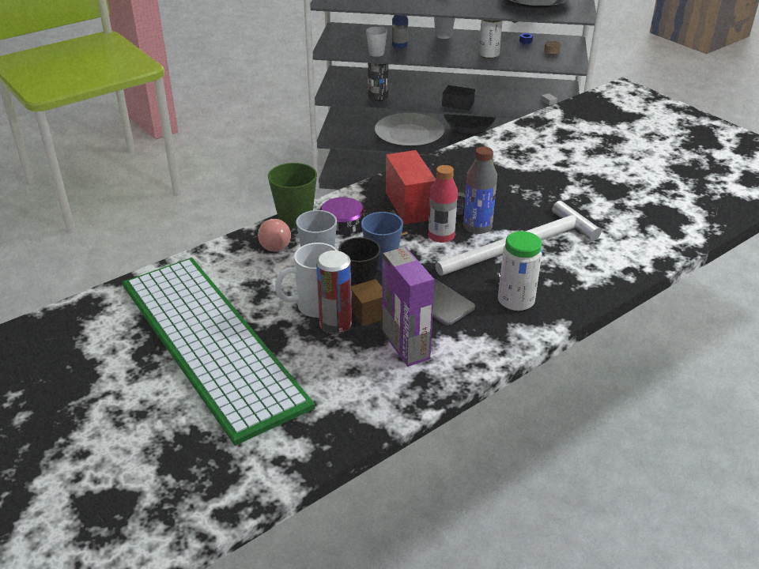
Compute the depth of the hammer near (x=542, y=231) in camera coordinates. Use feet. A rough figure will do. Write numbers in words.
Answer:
Five feet.
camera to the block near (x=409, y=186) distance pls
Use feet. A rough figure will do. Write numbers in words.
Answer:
Five feet.
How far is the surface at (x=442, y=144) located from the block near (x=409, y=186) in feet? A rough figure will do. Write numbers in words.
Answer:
Four feet.
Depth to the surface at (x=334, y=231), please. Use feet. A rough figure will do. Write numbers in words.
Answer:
Five feet.
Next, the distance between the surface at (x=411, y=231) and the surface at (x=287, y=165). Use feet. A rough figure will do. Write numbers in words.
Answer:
One foot.
